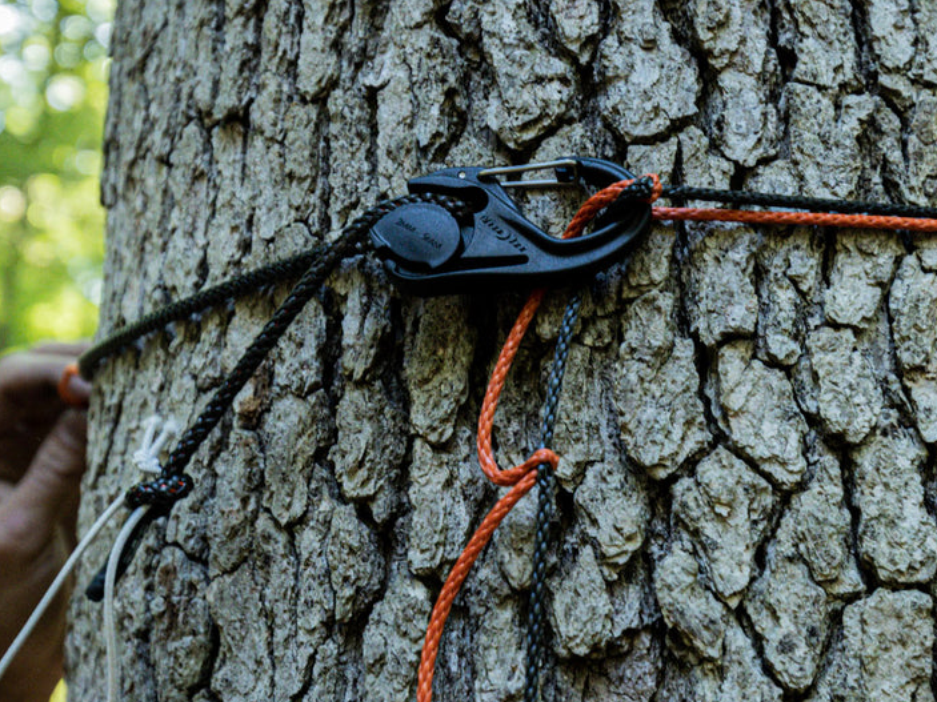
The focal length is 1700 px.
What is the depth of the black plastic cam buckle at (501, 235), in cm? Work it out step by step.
Endpoints: (368, 238), (650, 214)
True span ≈ 9.8 cm
Span in pixels = √((650 - 368)² + (238 - 214)²) = 283 px
Distance from the camera = focal length × true span / span in pixels = 1700 × 9.8 / 283 = 58.9 cm
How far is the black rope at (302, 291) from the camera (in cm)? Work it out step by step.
Endpoints: (384, 199), (151, 508)
True span ≈ 14.1 cm
Span in pixels = √((384 - 151)² + (508 - 199)²) = 387 px
Distance from the camera = focal length × true span / span in pixels = 1700 × 14.1 / 387 = 61.9 cm
